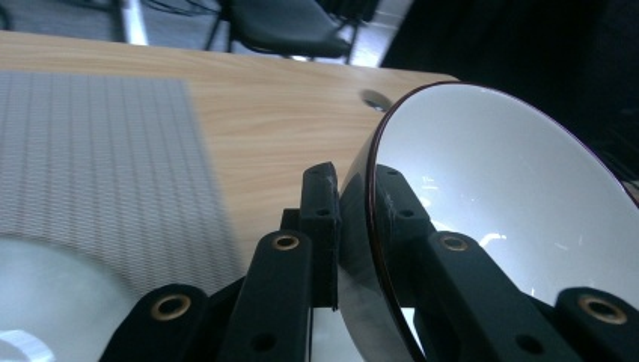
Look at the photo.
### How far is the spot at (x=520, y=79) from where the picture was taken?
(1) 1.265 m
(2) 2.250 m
(1)

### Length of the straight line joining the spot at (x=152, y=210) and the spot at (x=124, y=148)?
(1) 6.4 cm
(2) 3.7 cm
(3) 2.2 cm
(1)

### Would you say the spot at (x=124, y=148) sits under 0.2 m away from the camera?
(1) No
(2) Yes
(1)

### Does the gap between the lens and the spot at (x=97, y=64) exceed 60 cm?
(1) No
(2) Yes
(1)

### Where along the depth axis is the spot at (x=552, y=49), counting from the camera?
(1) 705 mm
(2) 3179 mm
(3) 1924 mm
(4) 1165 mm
(4)

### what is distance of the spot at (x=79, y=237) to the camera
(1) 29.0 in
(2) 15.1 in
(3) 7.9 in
(3)

